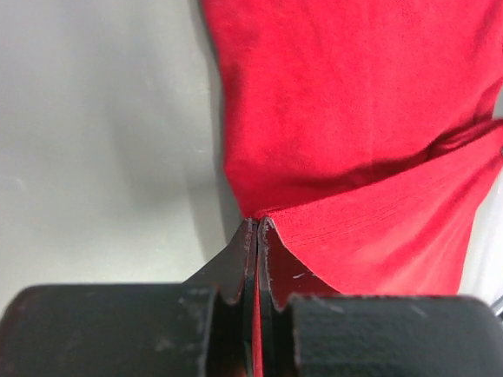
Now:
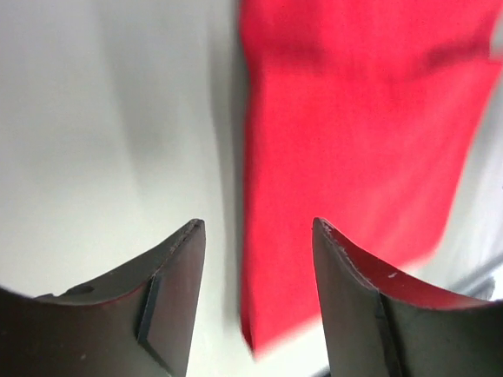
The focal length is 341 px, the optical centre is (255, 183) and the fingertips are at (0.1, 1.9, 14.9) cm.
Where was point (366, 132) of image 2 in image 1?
[369, 235]
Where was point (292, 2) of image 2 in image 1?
[280, 135]
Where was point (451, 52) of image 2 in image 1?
[453, 134]
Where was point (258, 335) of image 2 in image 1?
out of view
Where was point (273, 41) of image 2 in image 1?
[265, 180]
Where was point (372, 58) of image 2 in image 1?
[370, 165]
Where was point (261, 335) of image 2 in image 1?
out of view
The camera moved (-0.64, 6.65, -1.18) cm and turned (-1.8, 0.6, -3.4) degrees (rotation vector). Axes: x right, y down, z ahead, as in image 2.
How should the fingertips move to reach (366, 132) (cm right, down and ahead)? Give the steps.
Match in image 1: (369, 235)
Lens distortion: small
With the camera's turn undone = (369, 235) rotated by (1.8, -0.6, 3.4) degrees = (362, 230)
Disparity in y = 230 - 132 = 98 px
Pixels from centre = 230 - 183 = 47 px
Depth = (focal length * move down - pixels from centre * move ahead) / disparity = (341 * 6.65 - 47 * (-1.18)) / 98 = (2267.65 - (-55.46)) / 98 = 2323.11 / 98 = 23.7 cm
Right of the camera = (x - centre x) * depth / focal length = (366 - 255) * 23.7 / 341 = 7.7 cm
Down from the camera = (y - centre y) * depth / focal length = (132 - 183) * 23.7 / 341 = -3.5 cm
From the fingertips = (right, down, depth) - fingertips = (7.7, -3.5, 23.7) - (0.1, 1.9, 14.9) = (7.6, -5.4, 8.8) cm
Between the fingers? no
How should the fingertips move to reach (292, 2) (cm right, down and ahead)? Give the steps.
Match in image 1: (280, 135)
Lens distortion: small
With the camera's turn undone = (280, 135) rotated by (1.8, -0.6, 3.4) degrees = (280, 126)
Disparity in y = 126 - 2 = 124 px
Pixels from centre = 126 - 183 = -57 px
Depth = (focal length * move down - pixels from centre * move ahead) / disparity = (341 * 6.65 - (-57) * (-1.18)) / 124 = (2267.65 - 67.26) / 124 = 2200.39 / 124 = 17.7 cm
Right of the camera = (x - centre x) * depth / focal length = (292 - 255) * 17.7 / 341 = 1.9 cm
Down from the camera = (y - centre y) * depth / focal length = (2 - 183) * 17.7 / 341 = -9.4 cm
From the fingertips = (right, down, depth) - fingertips = (1.9, -9.4, 17.7) - (0.1, 1.9, 14.9) = (1.8, -11.3, 2.8) cm
Between the fingers? no
